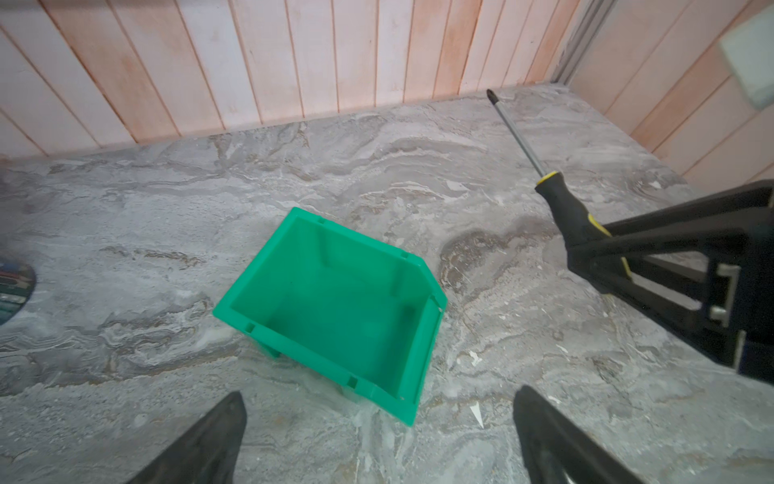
1. How should I move, left or right, to get my gripper in line with the screwdriver?
right
2. Going 5.8 centimeters along the direction the fingers point: short of the screwdriver still? Reply YES or NO.
YES
3. you need to point at the screwdriver - up or down in your camera picture?
up
